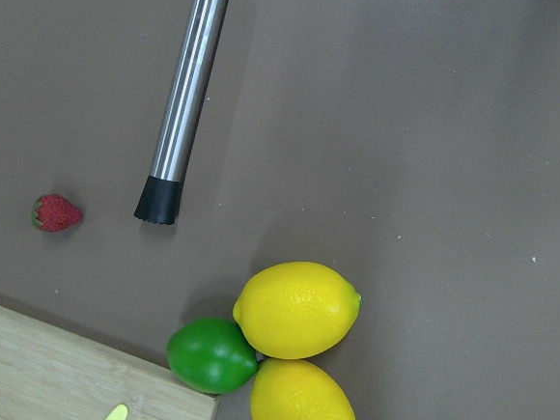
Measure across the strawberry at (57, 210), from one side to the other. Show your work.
True size: about 3.1 cm
Edges: (57, 194), (57, 231)
Size in the image = 231 - 194 = 37 px
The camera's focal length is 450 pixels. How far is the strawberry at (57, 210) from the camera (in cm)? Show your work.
Distance = focal length * true size / size in the image = 450 * 3.1 / 37 = 37.7 cm
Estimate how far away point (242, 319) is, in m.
0.312
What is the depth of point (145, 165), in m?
0.379
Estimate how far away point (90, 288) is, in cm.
39.0
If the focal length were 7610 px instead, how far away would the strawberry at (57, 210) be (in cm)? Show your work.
Distance = focal length * true size / size in the image = 7610 * 3.1 / 37 = 637.6 cm
